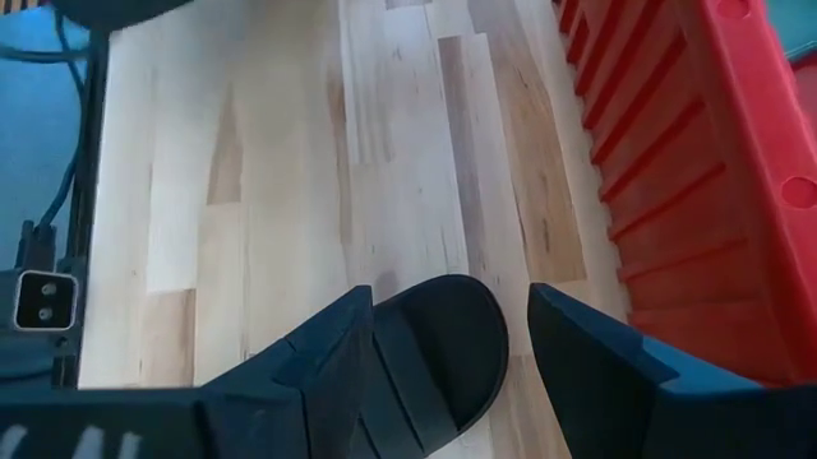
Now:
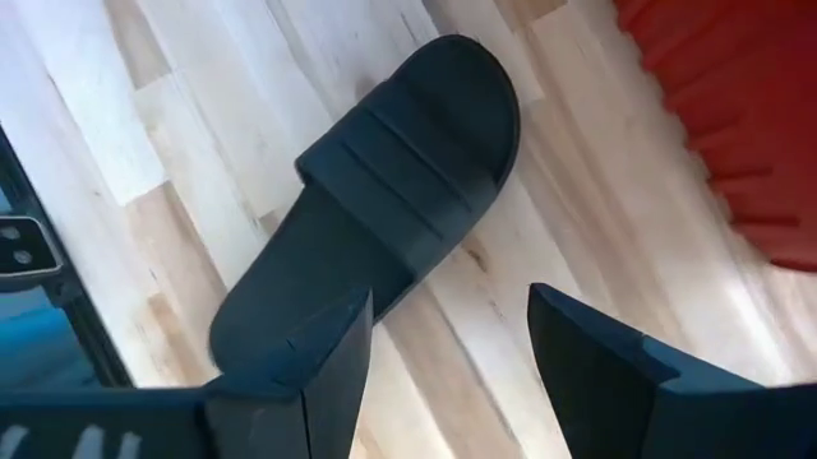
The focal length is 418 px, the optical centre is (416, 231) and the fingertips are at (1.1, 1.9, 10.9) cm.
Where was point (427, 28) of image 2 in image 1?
[459, 256]
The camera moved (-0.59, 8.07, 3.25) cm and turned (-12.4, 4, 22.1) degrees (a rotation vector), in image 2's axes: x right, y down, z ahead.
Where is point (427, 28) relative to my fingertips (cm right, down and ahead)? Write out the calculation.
Match in image 1: (459, 256)
Lens distortion: small
Without the rotation = (459, 256) rotated by (12.4, -4, -22.1) degrees = (420, 155)
Shift in y = 155 - 28 = 127 px
Pixels from centre = 155 - 231 = -76 px
Depth = (focal length * move down - pixels from centre * move ahead) / shift = (418 * 8.07 - (-76) * 3.25) / 127 = (3373.26 - (-247)) / 127 = 3620.26 / 127 = 28.5 cm
Right of the camera: about 0.7 cm
Down from the camera: about -14.0 cm
From the fingertips = (right, down, depth) - fingertips = (0.7, -14.0, 28.5) - (1.1, 1.9, 10.9) = (-0.4, -15.9, 17.6) cm
Is that point where the fingertips would close? no
